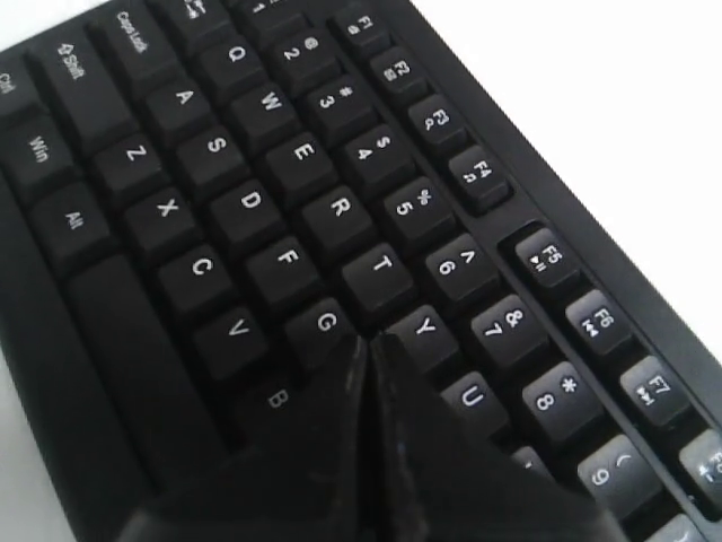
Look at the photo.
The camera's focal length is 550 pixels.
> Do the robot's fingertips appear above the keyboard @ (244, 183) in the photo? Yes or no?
No.
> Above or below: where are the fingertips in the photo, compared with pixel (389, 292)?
In the photo, the fingertips are below pixel (389, 292).
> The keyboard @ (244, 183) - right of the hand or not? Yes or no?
No
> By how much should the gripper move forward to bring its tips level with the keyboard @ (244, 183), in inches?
It's 1.6 in.
